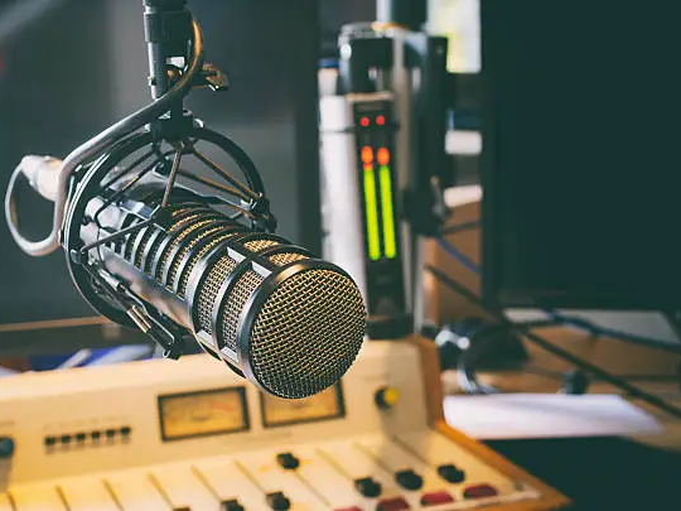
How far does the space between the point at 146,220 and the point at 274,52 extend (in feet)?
2.60

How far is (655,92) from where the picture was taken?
130 centimetres

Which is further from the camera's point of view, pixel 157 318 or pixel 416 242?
pixel 416 242

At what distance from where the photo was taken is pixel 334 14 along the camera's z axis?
5.99 feet

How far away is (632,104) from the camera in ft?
4.31

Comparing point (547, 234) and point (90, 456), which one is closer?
point (90, 456)

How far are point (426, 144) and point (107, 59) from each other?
46 cm

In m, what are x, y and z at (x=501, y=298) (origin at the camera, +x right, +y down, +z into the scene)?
(0.23, 0.06, 1.38)

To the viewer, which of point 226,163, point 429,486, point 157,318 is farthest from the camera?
point 226,163

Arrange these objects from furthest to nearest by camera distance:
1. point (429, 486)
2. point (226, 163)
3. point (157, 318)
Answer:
point (226, 163)
point (429, 486)
point (157, 318)

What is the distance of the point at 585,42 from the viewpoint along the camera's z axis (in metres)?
1.32

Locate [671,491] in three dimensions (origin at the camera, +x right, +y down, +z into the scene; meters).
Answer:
(0.40, 0.29, 1.20)

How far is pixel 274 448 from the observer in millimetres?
1206

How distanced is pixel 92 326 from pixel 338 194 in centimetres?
37

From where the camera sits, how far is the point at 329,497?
3.51ft

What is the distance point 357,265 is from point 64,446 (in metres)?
0.45

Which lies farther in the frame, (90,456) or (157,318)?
(90,456)

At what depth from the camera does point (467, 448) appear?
1.21 metres

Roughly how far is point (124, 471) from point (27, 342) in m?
0.24

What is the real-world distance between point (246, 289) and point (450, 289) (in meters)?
1.30

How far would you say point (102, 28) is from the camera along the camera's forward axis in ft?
4.12

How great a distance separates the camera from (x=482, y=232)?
4.51 feet

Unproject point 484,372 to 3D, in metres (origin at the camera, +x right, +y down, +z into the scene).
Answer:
(0.24, 0.20, 1.67)
